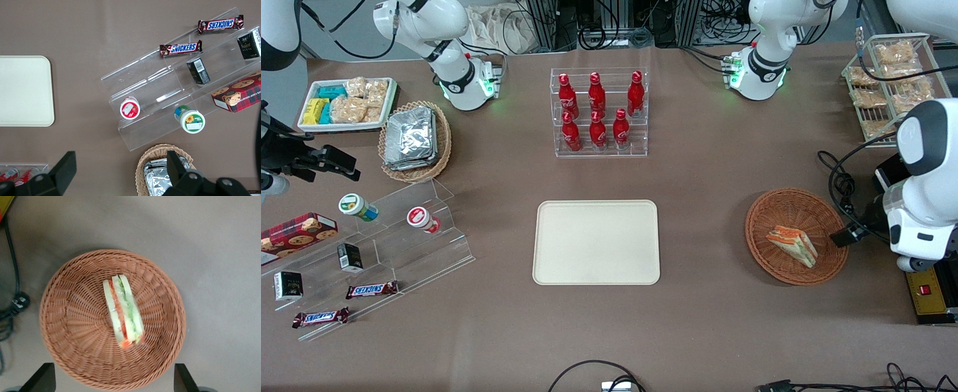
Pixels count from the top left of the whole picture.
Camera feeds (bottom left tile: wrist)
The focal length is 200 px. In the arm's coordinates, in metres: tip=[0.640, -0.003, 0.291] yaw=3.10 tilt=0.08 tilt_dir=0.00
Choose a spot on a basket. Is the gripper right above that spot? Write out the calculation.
Basket: at (78, 346)
Spot straight below the gripper: (133, 312)
Gap right in the picture ≈ -0.133 m
Gap up in the picture ≈ -0.101 m
Picture right, in the arm's axes = (cos(yaw), sin(yaw)) = (cos(3.10), sin(3.10)) = (-0.999, 0.042)
Picture up, in the arm's axes = (-sin(yaw), cos(yaw)) = (-0.042, -0.999)
Move = gap right × picture right + gap up × picture up = -0.133 × (-0.999, 0.042) + (-0.101) × (-0.042, -0.999) = (0.137, 0.095) m
Goal = tip + move = (0.640, -0.003) + (0.137, 0.095) = (0.777, 0.092) m
Length of the move = √(0.137² + 0.095²) = 0.167 m
Lined up (within 0.02 m)? 0.167 ≥ 0.02, so no
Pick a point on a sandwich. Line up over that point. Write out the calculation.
Sandwich: at (123, 311)
Spot straight below the gripper: (133, 312)
Gap right in the picture ≈ -0.016 m
Gap up in the picture ≈ 0.002 m
Picture right, in the arm's axes = (cos(yaw), sin(yaw)) = (cos(3.10), sin(3.10)) = (-0.999, 0.042)
Picture up, in the arm's axes = (-sin(yaw), cos(yaw)) = (-0.042, -0.999)
Move = gap right × picture right + gap up × picture up = -0.016 × (-0.999, 0.042) + 0.002 × (-0.042, -0.999) = (0.016, -0.003) m
Goal = tip + move = (0.640, -0.003) + (0.016, -0.003) = (0.656, -0.006) m
Length of the move = √(0.016² + (-0.003)²) = 0.016 m
Lined up to begin with (within 0.02 m)? 0.016 < 0.02, so yes
